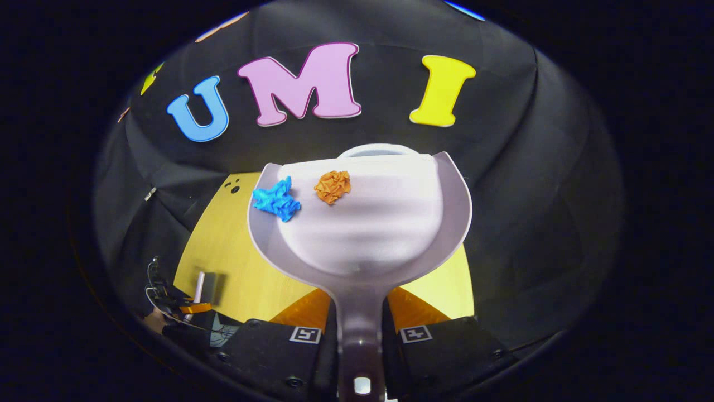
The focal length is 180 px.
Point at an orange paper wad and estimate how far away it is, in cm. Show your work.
Location: (333, 186)
Opposite edges: (318, 197), (349, 173)
Size in pixels = √((349 - 318)² + (197 - 173)²) = 39 px
Real size ≈ 4.2 cm
Distance from the camera = focal length · real size / size in pixels = 180 · 4.2 / 39 = 19.4 cm
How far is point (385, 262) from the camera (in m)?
0.147
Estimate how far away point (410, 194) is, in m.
0.172
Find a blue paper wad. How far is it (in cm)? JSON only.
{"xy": [276, 200], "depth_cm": 16.9}
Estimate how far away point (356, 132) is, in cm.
53.0
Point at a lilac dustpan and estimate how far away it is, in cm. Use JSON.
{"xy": [368, 234], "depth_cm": 16.4}
